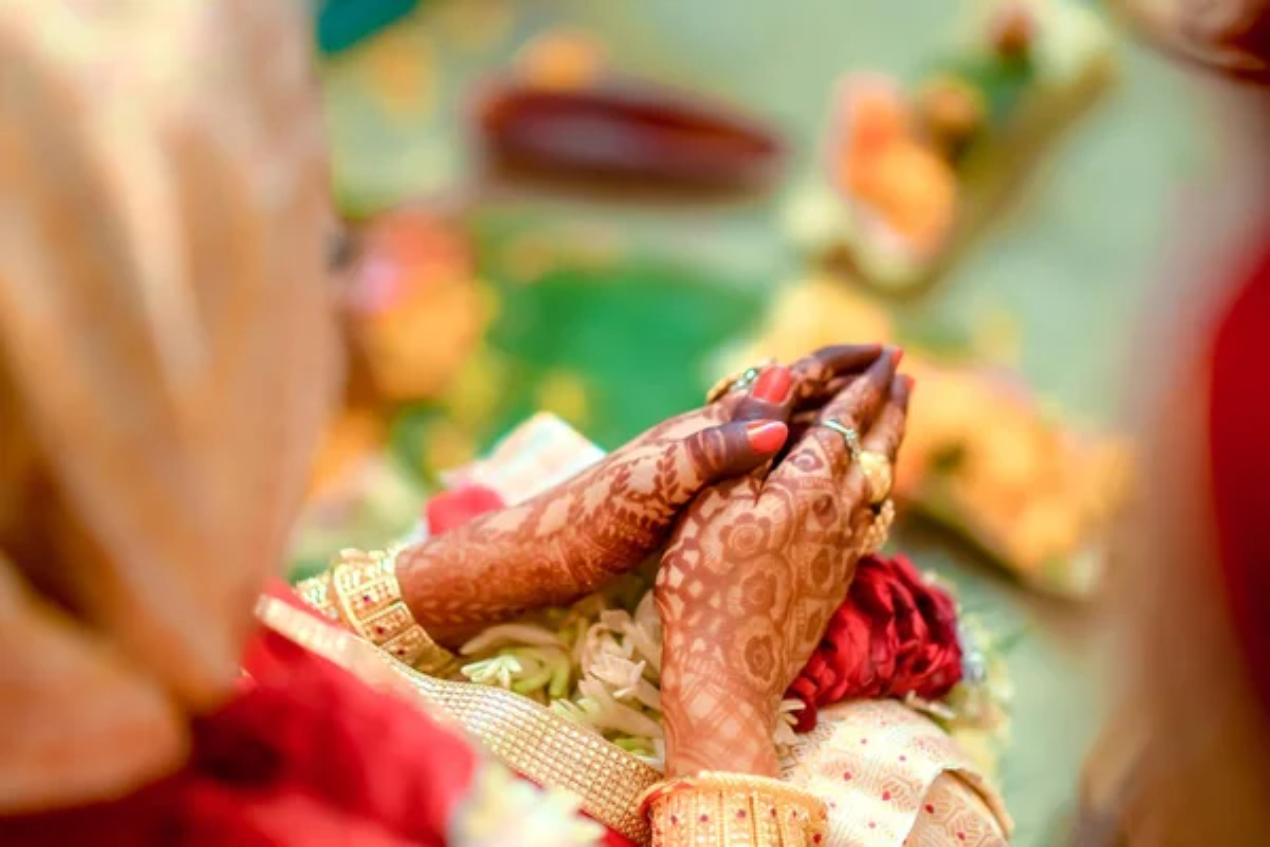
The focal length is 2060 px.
measured depth of the gold bracelet at <375, 608>	83.6 cm
distant one of the point at <136, 149>, the point at <754, 600>	The point at <754, 600>
distance from the point at <640, 704> to the gold bracelet at <375, 608>	11.5 cm
viewer distance to the point at <640, 704>	81.8 cm
sensor-to-point at <214, 289> distance	58.4 cm
Euclidean distance the point at <754, 600> to the point at <214, 289>	28.4 cm
